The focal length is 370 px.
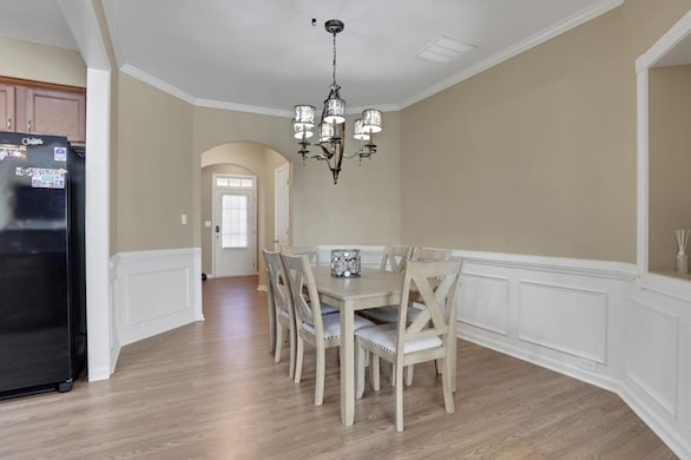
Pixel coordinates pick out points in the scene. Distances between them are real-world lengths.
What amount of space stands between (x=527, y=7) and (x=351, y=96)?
229 cm

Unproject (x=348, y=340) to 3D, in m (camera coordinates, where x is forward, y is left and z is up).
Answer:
(2.19, -0.02, -0.65)

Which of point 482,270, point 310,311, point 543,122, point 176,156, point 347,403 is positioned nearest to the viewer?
point 347,403

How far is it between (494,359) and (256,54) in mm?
3479

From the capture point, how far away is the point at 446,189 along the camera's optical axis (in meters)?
4.11

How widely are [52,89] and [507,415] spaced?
420 cm

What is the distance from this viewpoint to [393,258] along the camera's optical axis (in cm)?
370

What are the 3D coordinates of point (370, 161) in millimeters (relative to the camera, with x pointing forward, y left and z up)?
(5045, -352, 937)

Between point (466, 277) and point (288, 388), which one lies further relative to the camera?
point (466, 277)

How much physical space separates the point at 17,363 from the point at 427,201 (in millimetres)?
3863

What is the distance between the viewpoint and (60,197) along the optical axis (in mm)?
2586

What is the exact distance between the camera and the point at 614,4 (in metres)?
2.52

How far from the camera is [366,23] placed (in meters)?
2.87

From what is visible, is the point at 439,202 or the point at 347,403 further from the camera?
the point at 439,202

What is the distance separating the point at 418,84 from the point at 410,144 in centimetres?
77

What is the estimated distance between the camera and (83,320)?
119 inches

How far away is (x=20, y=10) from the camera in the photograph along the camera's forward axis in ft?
8.88

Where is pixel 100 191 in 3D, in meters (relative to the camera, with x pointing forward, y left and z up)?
(2.83, 1.82, 0.29)

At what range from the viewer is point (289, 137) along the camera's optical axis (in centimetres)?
519

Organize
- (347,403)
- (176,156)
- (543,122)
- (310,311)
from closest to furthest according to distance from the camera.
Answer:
(347,403)
(310,311)
(543,122)
(176,156)

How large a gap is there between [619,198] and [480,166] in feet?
4.46

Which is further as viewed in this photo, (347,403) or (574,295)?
(574,295)

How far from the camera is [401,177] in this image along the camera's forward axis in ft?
16.0
